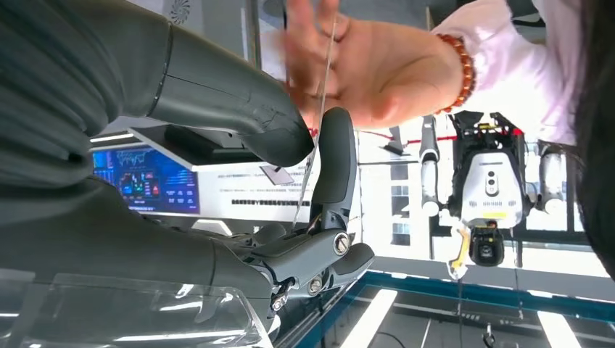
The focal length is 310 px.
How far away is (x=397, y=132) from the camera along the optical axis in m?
3.569

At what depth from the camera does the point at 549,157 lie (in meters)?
1.619

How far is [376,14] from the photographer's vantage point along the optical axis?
2.322 metres
